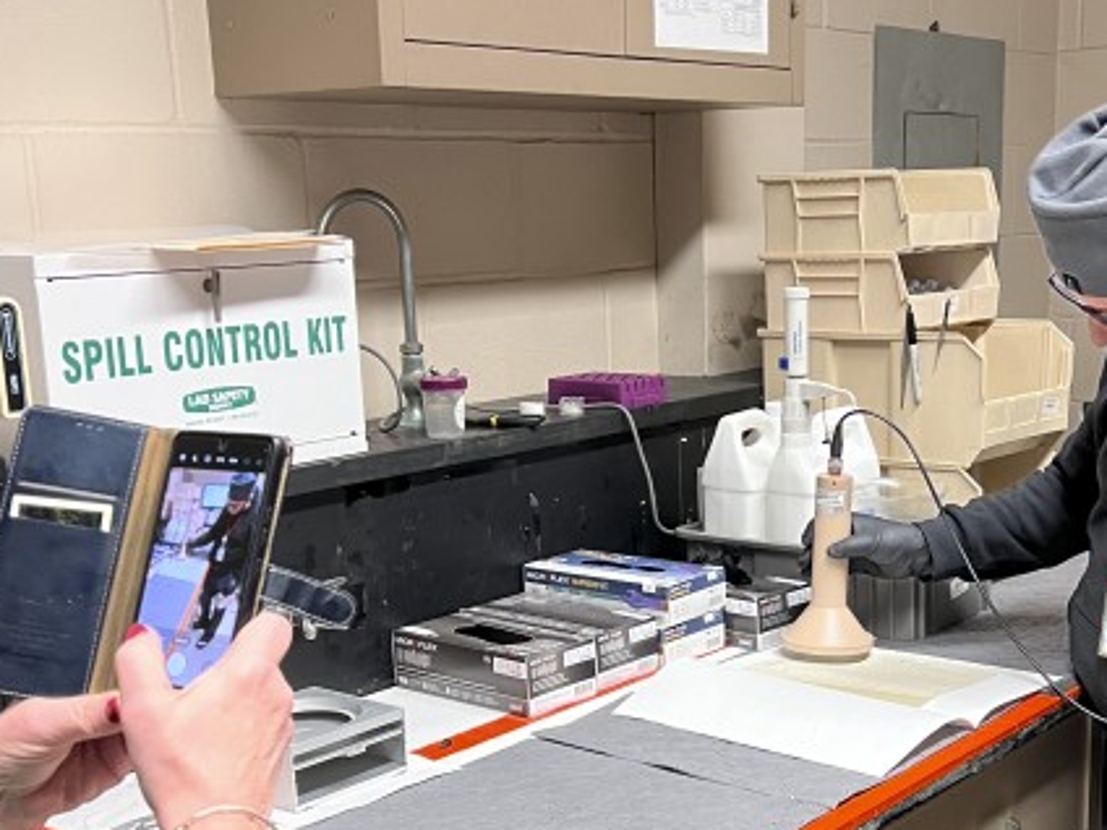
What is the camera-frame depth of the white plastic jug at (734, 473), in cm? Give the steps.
Edge pixels: (747, 409), (728, 539)
Real size across the view: about 19.4 cm
Size in pixels = sqrt((747 - 728)^2 + (539 - 409)^2) = 131 px
Focal length: about 1470 px
Depth = focal length * real size / size in pixels = 1470 * 19.4 / 131 = 217.7 cm
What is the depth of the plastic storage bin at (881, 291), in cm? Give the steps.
Edge pixels: (764, 299), (999, 288)
Real size across the view: about 37.8 cm
Size in pixels = sqrt((999 - 764)^2 + (299 - 288)^2) = 235 px
Depth = focal length * real size / size in pixels = 1470 * 37.8 / 235 = 236.5 cm
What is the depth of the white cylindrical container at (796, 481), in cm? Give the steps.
Edge pixels: (808, 429), (779, 545)
Real size across the view: about 17.3 cm
Size in pixels = sqrt((808 - 779)^2 + (545 - 429)^2) = 120 px
Depth = focal length * real size / size in pixels = 1470 * 17.3 / 120 = 211.9 cm
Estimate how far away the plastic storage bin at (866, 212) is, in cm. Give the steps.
Edge pixels: (763, 213), (1001, 207)
Real size across the view: about 37.8 cm
Size in pixels = sqrt((1001 - 763)^2 + (213 - 207)^2) = 238 px
Depth = focal length * real size / size in pixels = 1470 * 37.8 / 238 = 233.5 cm
